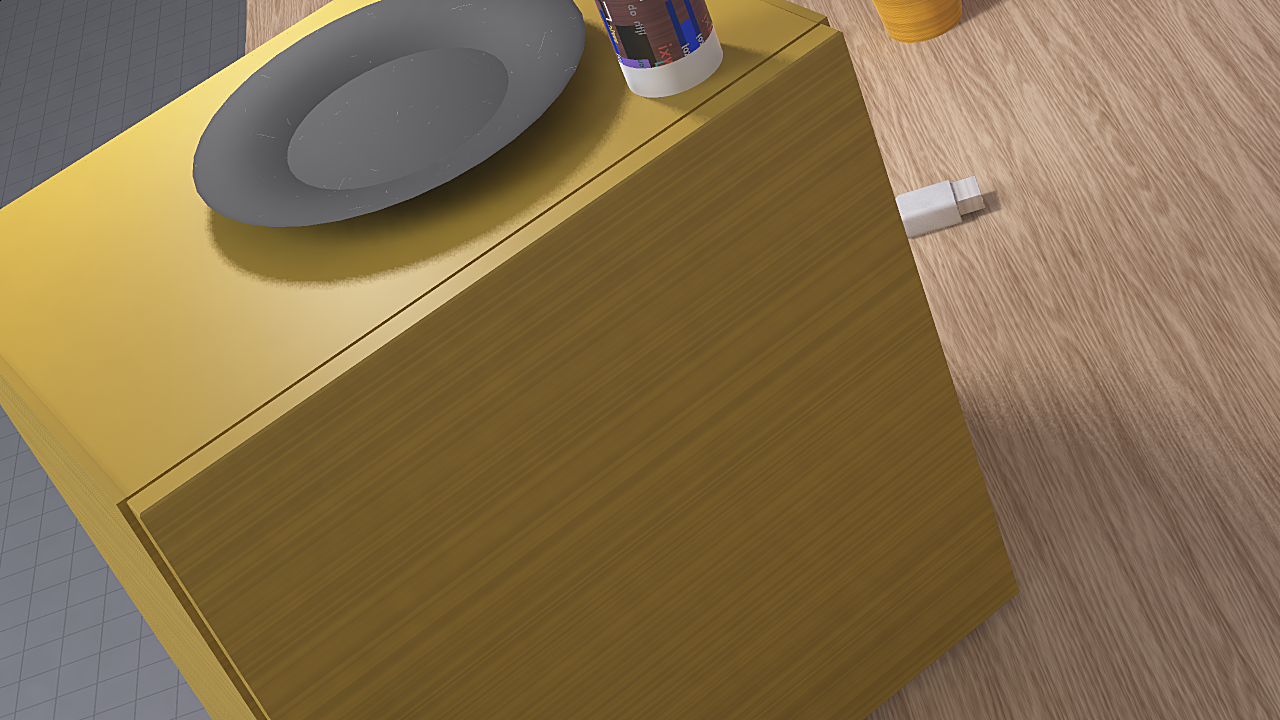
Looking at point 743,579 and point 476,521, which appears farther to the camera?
point 743,579

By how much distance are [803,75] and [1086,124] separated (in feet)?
1.81

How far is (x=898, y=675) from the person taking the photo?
1081 millimetres

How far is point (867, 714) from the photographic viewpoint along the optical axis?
1079 mm

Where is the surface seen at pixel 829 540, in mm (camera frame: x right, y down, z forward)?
(89, 85, 1017)

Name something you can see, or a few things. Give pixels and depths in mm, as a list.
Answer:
- plug (938,205): 1362 mm

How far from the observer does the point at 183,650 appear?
1031 millimetres

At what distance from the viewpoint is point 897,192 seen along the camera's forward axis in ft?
4.66

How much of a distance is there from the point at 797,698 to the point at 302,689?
0.27 meters

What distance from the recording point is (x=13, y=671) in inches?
95.68

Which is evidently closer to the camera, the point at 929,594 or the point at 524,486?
the point at 524,486

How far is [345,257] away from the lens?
898 mm

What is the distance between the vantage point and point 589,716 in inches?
38.29

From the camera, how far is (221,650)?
2.841 feet

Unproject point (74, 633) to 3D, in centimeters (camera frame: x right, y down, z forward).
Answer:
(-64.1, 31.0, 244.7)

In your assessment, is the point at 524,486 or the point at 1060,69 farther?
the point at 1060,69

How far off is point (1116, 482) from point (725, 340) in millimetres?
316

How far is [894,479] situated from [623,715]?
0.17 meters
